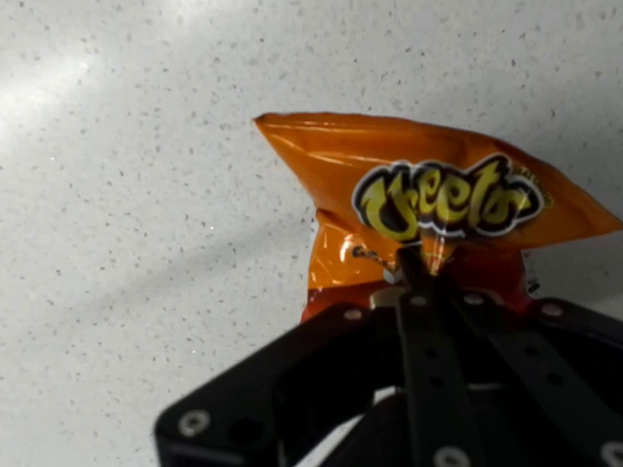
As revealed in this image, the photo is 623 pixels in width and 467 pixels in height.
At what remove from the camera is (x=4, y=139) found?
244mm

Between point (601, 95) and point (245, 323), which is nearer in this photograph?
point (601, 95)

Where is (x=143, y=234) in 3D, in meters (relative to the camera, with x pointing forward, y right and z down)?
(0.252, -0.087, 0.000)

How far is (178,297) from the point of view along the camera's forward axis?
0.26m

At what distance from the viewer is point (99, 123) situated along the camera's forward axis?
23.6 centimetres

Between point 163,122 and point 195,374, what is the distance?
14.2 cm

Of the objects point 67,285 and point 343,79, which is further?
point 67,285

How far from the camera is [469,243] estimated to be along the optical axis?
0.14 m

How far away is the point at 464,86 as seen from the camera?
0.21 m

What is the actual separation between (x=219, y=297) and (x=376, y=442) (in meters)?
0.19

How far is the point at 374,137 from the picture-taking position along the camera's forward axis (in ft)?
0.46

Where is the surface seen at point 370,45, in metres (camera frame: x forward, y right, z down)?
(0.208, 0.026, -0.084)

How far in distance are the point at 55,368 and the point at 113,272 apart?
77 mm

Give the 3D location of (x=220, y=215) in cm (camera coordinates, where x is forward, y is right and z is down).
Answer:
(24.3, -4.6, -0.9)

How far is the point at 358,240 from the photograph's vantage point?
0.526 feet

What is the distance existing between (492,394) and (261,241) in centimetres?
16.7

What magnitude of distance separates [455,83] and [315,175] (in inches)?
3.90

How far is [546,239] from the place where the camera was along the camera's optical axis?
0.465ft

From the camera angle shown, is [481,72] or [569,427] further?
[481,72]

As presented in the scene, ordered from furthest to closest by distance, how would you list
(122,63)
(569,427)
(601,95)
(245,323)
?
(245,323) → (122,63) → (601,95) → (569,427)

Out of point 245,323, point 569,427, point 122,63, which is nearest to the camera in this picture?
point 569,427

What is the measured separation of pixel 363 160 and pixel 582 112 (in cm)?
12.7

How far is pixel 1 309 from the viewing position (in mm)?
278
